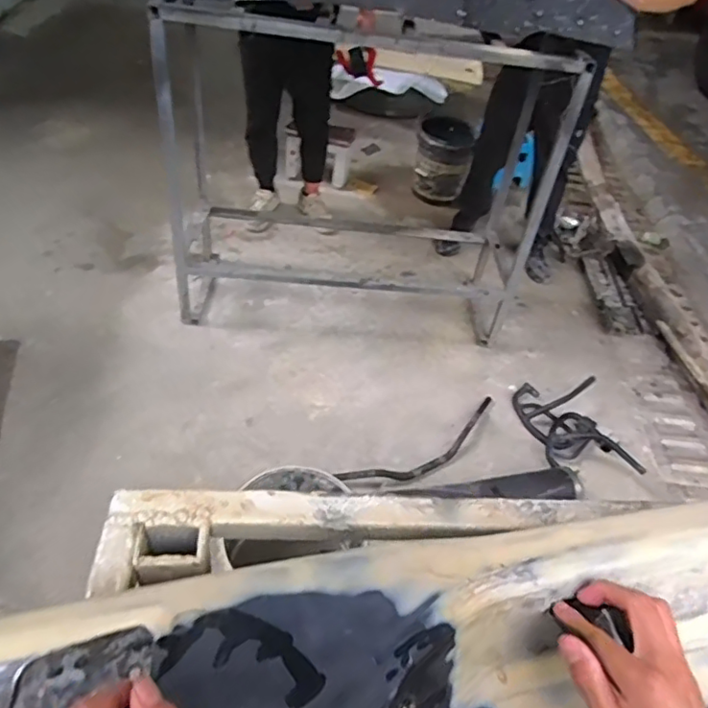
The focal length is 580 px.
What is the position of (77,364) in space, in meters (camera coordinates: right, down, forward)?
(-0.876, 0.030, 1.874)

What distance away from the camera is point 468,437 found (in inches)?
73.91

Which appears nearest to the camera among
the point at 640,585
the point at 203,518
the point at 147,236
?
the point at 640,585

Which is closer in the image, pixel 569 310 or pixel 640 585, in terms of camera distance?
pixel 640 585

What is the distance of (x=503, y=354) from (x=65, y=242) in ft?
5.67

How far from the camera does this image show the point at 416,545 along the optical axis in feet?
1.55

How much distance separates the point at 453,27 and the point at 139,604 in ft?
5.19

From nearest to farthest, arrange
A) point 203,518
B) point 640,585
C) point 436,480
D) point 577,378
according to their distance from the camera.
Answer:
1. point 640,585
2. point 203,518
3. point 436,480
4. point 577,378

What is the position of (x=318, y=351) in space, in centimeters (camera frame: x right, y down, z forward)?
(-12.3, -1.0, 201.9)

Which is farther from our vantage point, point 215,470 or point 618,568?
point 215,470

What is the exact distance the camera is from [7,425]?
1683 mm

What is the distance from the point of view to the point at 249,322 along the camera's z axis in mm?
2093

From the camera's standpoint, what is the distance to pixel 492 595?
1.432 feet

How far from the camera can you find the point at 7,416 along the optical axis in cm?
169.4

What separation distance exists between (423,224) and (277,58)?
0.97 meters

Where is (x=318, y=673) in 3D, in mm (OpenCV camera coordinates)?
(-22, 195, 366)

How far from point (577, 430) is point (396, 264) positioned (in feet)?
3.25

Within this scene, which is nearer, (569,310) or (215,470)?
(215,470)

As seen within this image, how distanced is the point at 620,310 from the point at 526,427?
31.33 inches

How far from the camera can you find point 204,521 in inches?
21.26

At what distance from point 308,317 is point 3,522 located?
3.617 ft

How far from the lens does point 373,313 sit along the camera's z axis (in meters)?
2.26

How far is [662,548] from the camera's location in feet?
1.60
